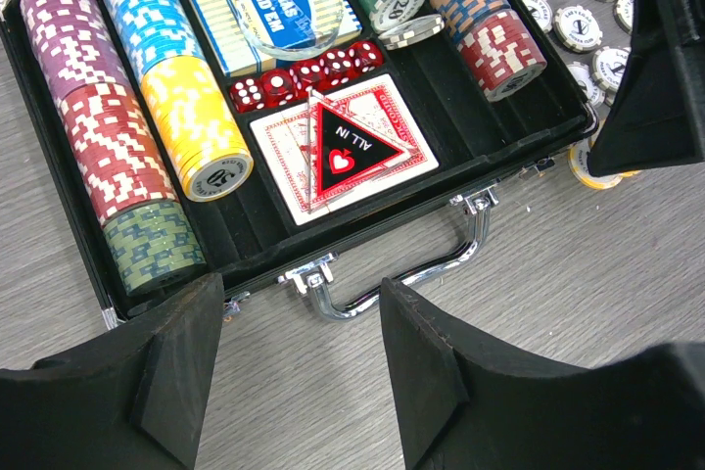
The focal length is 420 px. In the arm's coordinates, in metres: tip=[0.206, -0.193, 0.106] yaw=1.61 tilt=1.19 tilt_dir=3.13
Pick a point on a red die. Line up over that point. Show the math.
Red die: at (248, 97)
Going straight down, the gripper lands at: (282, 319)
Gap right in the image ~ -0.023 m
Gap up in the image ~ 0.119 m
Image right, in the arm's axes = (cos(yaw), sin(yaw)) = (cos(1.61), sin(1.61)) = (-0.039, 0.999)
Image up, in the arm's axes = (-sin(yaw), cos(yaw)) = (-0.999, -0.039)
Move = gap right * image right + gap up * image up = -0.023 * (-0.039, 0.999) + 0.119 * (-0.999, -0.039) = (-0.118, -0.028) m
Goal = tip + move = (0.206, -0.193) + (-0.118, -0.028) = (0.088, -0.221) m
Length of the move = sqrt((-0.118)**2 + (-0.028)**2) = 0.121 m
Already lined up (within 0.02 m)? 0.121 >= 0.02, so no
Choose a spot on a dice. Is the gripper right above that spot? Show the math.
Dice: at (305, 70)
Going straight down, the gripper lands at: (282, 319)
Gap right in the image ~ 0.009 m
Gap up in the image ~ 0.139 m
Image right, in the arm's axes = (cos(yaw), sin(yaw)) = (cos(1.61), sin(1.61)) = (-0.039, 0.999)
Image up, in the arm's axes = (-sin(yaw), cos(yaw)) = (-0.999, -0.039)
Move = gap right * image right + gap up * image up = 0.009 * (-0.039, 0.999) + 0.139 * (-0.999, -0.039) = (-0.139, 0.004) m
Goal = tip + move = (0.206, -0.193) + (-0.139, 0.004) = (0.067, -0.189) m
Length of the move = sqrt((-0.139)**2 + 0.004**2) = 0.139 m
Lined up (within 0.02 m)? 0.139 >= 0.02, so no
